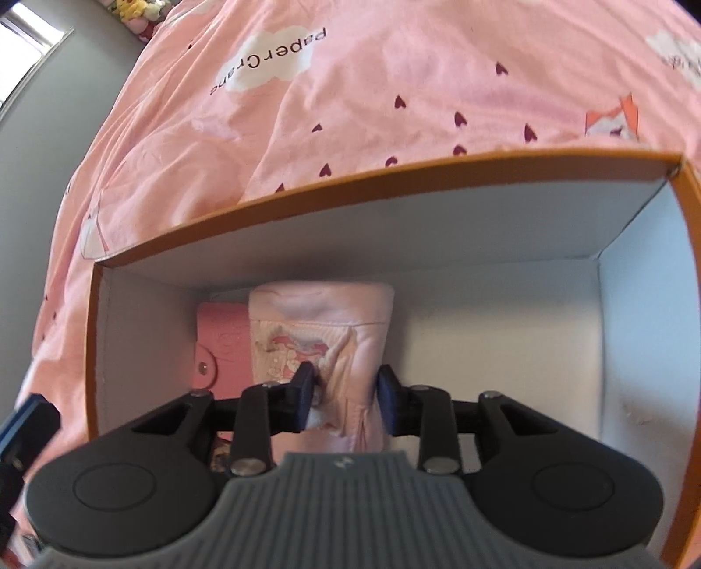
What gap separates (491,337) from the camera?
17.5 cm

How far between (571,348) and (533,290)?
0.042 metres

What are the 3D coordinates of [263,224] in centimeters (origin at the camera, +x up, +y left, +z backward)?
(2.8, 3.2, -12.5)

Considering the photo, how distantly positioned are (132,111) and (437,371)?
0.653 meters

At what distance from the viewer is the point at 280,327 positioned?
0.162 meters

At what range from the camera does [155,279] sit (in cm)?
21.0

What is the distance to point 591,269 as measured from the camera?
6.05 inches

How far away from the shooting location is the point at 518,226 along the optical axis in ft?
0.405

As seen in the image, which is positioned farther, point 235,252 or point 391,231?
point 235,252

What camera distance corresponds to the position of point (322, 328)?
0.502 feet

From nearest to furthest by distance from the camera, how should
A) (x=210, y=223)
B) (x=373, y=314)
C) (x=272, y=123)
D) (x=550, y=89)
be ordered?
1. (x=210, y=223)
2. (x=373, y=314)
3. (x=550, y=89)
4. (x=272, y=123)

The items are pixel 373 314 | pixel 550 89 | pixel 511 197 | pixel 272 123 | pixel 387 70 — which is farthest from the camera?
pixel 272 123

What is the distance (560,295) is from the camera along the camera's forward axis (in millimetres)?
161

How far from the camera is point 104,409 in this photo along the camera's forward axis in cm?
16.2

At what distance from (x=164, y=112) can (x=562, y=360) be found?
1.721 feet

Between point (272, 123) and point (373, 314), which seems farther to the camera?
point (272, 123)

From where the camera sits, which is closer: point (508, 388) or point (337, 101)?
point (508, 388)

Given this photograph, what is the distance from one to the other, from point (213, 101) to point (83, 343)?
0.314 m

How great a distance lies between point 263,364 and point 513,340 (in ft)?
0.459

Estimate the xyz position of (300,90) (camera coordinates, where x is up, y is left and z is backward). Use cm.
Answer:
(21.4, 4.7, -29.4)

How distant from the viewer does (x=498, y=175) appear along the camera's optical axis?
86 millimetres

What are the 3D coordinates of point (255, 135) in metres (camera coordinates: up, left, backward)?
(0.162, 0.091, -0.298)

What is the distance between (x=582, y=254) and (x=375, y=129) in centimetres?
18.7
